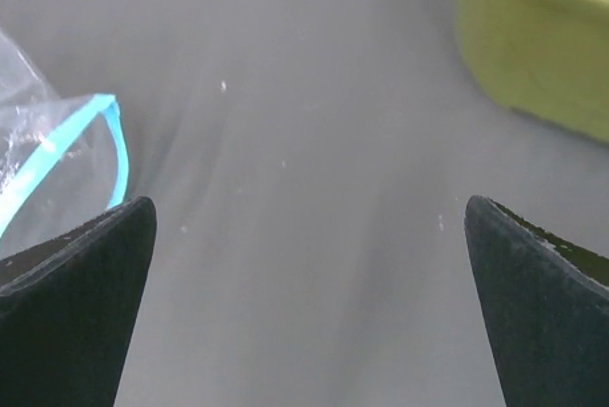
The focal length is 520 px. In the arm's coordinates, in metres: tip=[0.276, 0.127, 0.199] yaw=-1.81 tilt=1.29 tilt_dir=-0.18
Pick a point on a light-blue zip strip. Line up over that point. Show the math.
Light-blue zip strip: at (48, 154)
Where the gripper would land: (367, 291)
Gap right in the image ≈ -0.171 m
Gap up in the image ≈ 0.066 m
Image right, in the arm's axes = (cos(yaw), sin(yaw)) = (cos(-1.81), sin(-1.81)) = (-0.237, -0.972)
Image up, in the arm's axes = (-sin(yaw), cos(yaw)) = (0.972, -0.237)
Move = gap right × image right + gap up × image up = -0.171 × (-0.237, -0.972) + 0.066 × (0.972, -0.237) = (0.105, 0.151) m
Target = tip + move = (0.276, 0.127) + (0.105, 0.151) = (0.381, 0.278) m
Distance to move = √(0.105² + 0.151²) = 0.184 m
Lined up already (within 0.02 m)? 0.184 ≥ 0.02, so no
